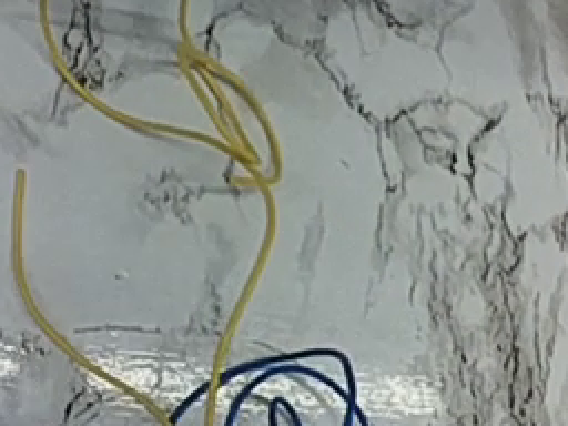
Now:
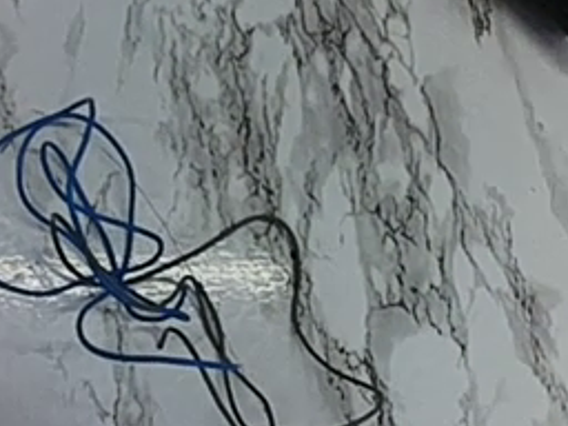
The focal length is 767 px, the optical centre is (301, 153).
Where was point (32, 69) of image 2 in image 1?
[255, 287]
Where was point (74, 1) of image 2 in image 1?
[311, 196]
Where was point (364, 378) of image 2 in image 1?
out of view
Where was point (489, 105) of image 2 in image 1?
out of view
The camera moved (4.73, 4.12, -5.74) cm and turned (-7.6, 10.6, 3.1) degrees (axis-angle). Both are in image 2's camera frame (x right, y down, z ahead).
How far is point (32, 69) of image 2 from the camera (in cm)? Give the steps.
In image 1: (255, 287)
Lens distortion: too large to triangulate
Depth ≈ 26.3 cm
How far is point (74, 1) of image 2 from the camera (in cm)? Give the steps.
In image 1: (311, 196)
Lens distortion: too large to triangulate
Depth ≈ 27.5 cm
